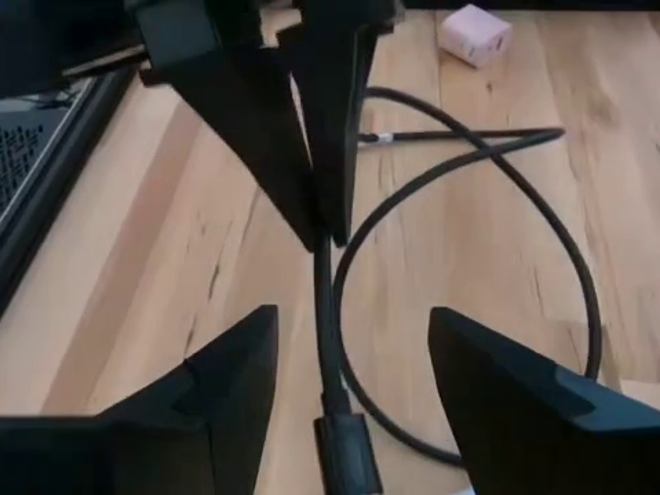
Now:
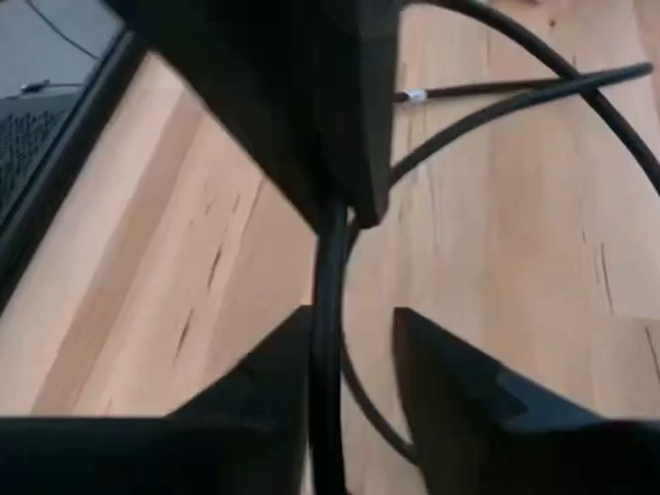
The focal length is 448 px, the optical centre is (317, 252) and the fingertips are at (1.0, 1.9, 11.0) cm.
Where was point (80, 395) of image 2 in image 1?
[92, 391]
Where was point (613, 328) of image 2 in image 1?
[544, 328]
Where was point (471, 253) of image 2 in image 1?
[436, 271]
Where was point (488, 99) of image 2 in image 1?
[444, 146]
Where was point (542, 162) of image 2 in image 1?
[487, 201]
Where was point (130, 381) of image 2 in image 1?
[138, 378]
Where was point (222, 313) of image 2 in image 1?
[225, 318]
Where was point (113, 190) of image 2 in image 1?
[108, 210]
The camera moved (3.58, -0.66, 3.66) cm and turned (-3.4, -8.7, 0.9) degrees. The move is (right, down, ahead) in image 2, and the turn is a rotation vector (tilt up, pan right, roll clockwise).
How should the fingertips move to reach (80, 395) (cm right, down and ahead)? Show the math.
Same point in image 1: (92, 391)
Lens distortion: small
Corrected for the turn = (92, 391) rotated by (3.4, 8.7, -0.9) degrees = (176, 358)
Disparity in x = 176 − 80 = 96 px
Pixels from centre = 176 − 317 = -141 px
Depth = (focal length × move right − pixels from centre × move ahead) / disparity = (448 × 3.58 − (-141) × 3.66) / 96 = (1603.84 − (-516.06)) / 96 = 2119.9 / 96 = 22.1 cm
Right of the camera = (x − centre x) × depth / focal length = (80 − 317) × 22.1 / 448 = -11.7 cm
Down from the camera = (y − centre y) × depth / focal length = (395 − 252) × 22.1 / 448 = 7.1 cm
From the fingertips = (right, down, depth) − fingertips = (-11.7, 7.1, 22.1) − (1.0, 1.9, 11.0) = (-12.7, 5.2, 11.1) cm
Would closing now pinch that exact spot? no
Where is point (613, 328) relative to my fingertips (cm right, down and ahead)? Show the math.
Same point in image 1: (544, 328)
Lens distortion: small
Corrected for the turn = (544, 328) rotated by (3.4, 8.7, -0.9) degrees = (636, 302)
Disparity in y = 302 − 328 = -26 px
Pixels from centre = 302 − 252 = 50 px
Depth = (focal length × move down − pixels from centre × move ahead) / disparity = (448 × (-0.66) − 50 × 3.66) / (-26) = (-295.68 − 183) / (-26) = -478.68 / (-26) = 18.4 cm
Right of the camera ≈ 12.3 cm
Down from the camera ≈ 3.2 cm
From the fingertips = (right, down, depth) − fingertips = (12.3, 3.2, 18.4) − (1.0, 1.9, 11.0) = (11.3, 1.3, 7.4) cm
Would closing now pinch that exact spot? no
